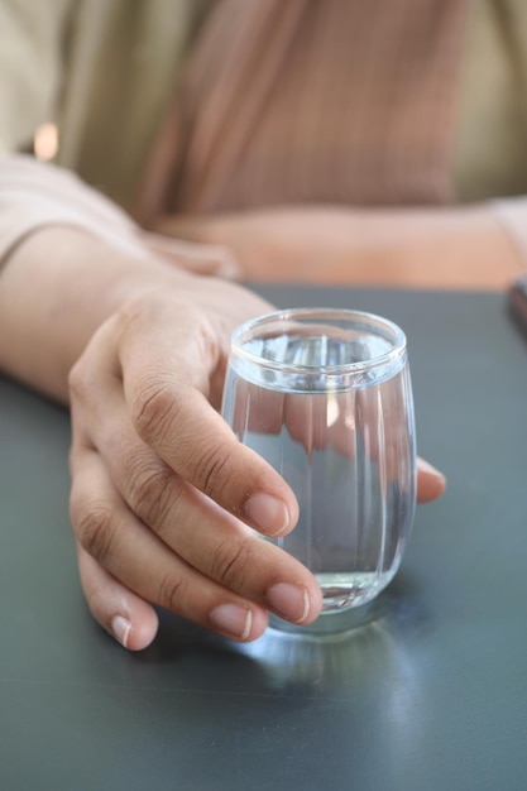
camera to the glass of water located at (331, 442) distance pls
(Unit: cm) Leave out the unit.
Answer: 44.9
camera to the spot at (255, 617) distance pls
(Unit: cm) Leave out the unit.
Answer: 44.7
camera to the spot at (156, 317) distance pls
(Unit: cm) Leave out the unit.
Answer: 52.1
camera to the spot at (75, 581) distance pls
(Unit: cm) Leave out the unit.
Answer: 49.0
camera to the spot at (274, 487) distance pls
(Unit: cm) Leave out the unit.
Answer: 43.5
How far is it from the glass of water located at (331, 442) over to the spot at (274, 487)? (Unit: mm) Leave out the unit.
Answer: 26
